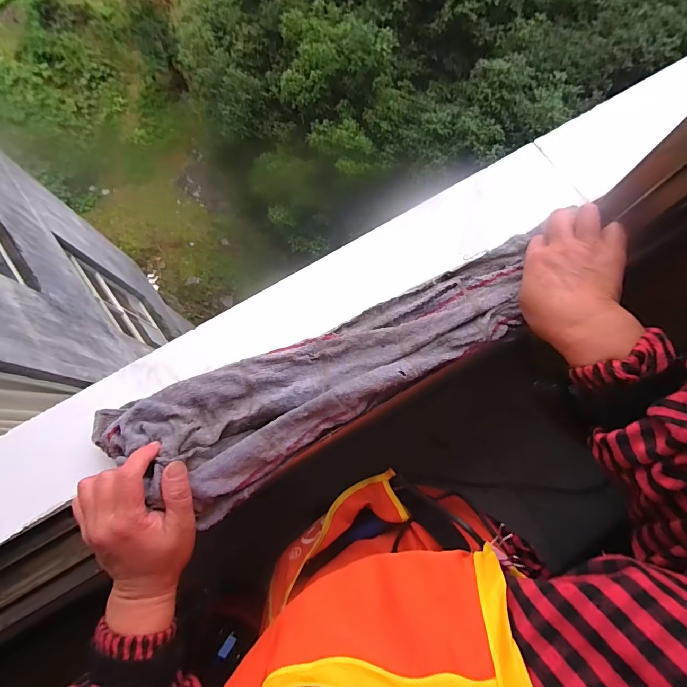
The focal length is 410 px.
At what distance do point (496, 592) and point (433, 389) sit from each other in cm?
112.8

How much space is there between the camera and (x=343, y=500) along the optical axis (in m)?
0.479

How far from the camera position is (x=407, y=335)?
38.7 centimetres

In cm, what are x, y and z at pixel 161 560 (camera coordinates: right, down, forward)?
(-14.9, 17.9, 33.0)

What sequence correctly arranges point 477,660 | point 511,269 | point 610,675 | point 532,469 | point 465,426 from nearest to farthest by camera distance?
point 610,675, point 477,660, point 511,269, point 532,469, point 465,426

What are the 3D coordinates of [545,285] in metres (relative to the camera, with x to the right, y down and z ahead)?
(0.169, -0.048, 0.340)

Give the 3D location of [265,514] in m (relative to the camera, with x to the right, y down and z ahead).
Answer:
(-0.211, 0.470, 1.099)

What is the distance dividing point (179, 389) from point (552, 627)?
33.2cm

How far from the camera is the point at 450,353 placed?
1.263 ft

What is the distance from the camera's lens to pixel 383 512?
0.480m

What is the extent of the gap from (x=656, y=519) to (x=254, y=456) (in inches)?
12.36

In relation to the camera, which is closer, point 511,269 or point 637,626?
point 637,626

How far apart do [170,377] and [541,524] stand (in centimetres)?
115.8

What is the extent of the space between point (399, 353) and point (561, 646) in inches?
9.40

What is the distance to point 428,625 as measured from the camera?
0.239 metres

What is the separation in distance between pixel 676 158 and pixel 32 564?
63.5 centimetres

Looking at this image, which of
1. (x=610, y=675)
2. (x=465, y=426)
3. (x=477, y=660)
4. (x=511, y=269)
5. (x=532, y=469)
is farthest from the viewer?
(x=465, y=426)

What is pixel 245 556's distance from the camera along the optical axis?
3.463 ft

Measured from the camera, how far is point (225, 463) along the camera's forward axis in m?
0.358

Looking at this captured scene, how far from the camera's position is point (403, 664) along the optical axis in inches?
8.63

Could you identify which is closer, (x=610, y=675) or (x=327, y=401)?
(x=610, y=675)

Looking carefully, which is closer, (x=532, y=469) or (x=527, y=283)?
(x=527, y=283)

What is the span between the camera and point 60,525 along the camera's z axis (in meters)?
0.386
